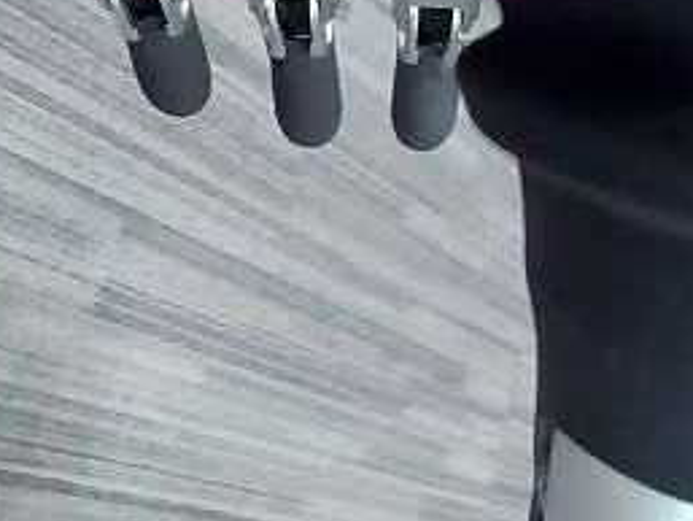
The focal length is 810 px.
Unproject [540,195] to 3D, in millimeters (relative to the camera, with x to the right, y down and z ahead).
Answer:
(17, -6, 70)

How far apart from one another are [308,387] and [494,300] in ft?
1.03

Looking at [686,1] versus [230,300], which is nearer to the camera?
[686,1]

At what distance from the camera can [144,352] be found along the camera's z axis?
762mm

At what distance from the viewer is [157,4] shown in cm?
14.4

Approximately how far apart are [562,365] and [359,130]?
830 millimetres

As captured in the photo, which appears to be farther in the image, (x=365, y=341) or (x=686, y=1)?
(x=365, y=341)

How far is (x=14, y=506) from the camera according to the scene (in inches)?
27.74

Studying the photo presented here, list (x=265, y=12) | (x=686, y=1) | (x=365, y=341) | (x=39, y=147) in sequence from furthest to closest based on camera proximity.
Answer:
(x=365, y=341) > (x=39, y=147) > (x=265, y=12) > (x=686, y=1)

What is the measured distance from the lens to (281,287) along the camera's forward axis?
2.784ft

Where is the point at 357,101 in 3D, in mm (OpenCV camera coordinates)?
(12, -173, 886)

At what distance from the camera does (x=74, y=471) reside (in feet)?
2.40

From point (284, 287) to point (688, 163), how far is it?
2.623 feet

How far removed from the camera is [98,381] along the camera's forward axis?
0.74m

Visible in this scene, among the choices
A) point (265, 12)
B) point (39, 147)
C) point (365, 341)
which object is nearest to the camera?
point (265, 12)

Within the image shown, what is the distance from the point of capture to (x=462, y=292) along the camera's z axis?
40.47 inches

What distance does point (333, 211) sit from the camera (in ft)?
2.89

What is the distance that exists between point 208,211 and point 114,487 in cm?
25.7

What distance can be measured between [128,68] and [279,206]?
196mm

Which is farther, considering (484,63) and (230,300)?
(230,300)

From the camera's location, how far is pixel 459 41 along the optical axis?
13.0cm

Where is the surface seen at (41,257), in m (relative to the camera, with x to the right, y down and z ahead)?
(-0.241, -0.003, 0.695)

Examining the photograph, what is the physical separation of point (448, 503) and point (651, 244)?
1.04 meters
